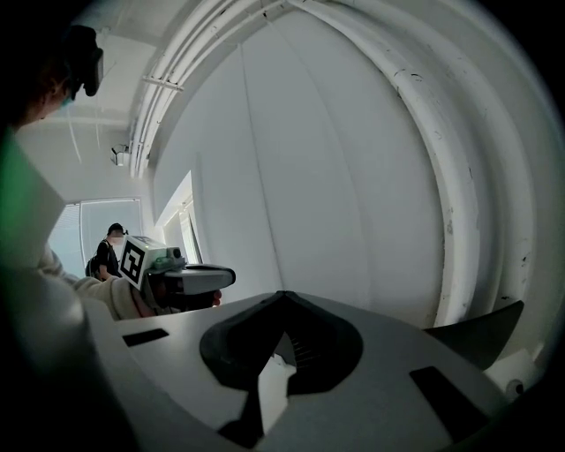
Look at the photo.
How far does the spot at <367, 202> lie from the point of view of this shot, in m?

Its depth is about 0.315m.

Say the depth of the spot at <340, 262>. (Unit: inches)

It's 14.5in away.

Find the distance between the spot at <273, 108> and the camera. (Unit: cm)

Estimated at 43.1cm.

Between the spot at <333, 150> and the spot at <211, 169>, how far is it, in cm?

~63.9cm

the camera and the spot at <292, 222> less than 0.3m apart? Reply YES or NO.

NO

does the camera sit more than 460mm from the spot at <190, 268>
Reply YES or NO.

NO

